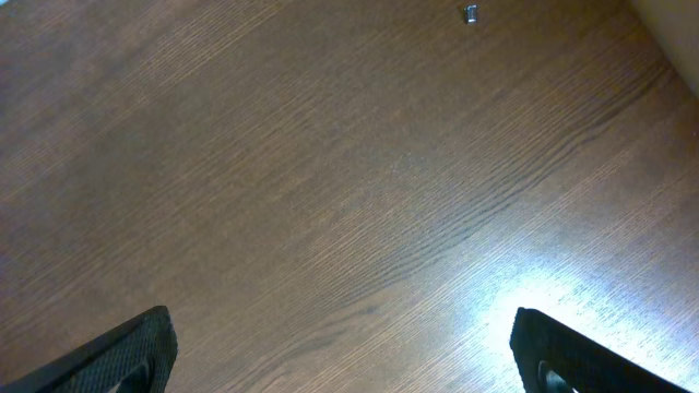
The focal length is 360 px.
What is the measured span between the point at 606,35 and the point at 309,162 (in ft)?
1.04

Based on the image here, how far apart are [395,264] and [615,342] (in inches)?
8.92

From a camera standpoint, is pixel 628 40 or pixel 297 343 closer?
pixel 297 343

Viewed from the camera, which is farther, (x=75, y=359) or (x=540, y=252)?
(x=540, y=252)

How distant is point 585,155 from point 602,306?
14.6 centimetres

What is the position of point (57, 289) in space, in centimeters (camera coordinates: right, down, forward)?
(-25.9, 8.5, 31.4)

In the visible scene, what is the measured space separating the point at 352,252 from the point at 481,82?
20.4 cm

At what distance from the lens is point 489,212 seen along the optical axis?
0.34m

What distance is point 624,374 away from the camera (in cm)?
6.1

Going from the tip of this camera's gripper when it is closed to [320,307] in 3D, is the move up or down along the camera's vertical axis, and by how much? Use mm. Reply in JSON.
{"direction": "down", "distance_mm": 68}

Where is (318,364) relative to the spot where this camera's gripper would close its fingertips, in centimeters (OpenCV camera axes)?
(-2.5, 12.0, 22.8)

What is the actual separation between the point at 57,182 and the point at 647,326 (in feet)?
1.87

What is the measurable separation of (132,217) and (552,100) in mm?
410

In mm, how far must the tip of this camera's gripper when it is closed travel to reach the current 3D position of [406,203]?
245

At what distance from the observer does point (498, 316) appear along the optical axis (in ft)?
1.09

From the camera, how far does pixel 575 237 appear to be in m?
0.34

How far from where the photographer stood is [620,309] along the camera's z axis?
339 mm

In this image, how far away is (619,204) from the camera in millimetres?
342

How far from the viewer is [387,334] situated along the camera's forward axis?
0.33m

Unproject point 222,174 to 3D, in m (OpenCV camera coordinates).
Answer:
(-0.114, -0.019, 0.324)

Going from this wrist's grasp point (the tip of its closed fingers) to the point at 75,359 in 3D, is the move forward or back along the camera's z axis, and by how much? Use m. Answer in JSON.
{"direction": "back", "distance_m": 0.031}

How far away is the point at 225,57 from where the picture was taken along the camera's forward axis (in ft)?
1.07

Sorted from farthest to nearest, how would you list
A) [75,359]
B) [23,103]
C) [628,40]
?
[628,40]
[23,103]
[75,359]

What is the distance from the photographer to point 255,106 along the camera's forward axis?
0.33 meters

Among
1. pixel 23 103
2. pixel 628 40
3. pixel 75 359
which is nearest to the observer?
pixel 75 359

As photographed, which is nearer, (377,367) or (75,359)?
(75,359)

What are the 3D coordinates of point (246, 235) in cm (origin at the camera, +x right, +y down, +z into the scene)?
(-9.1, 3.7, 32.4)
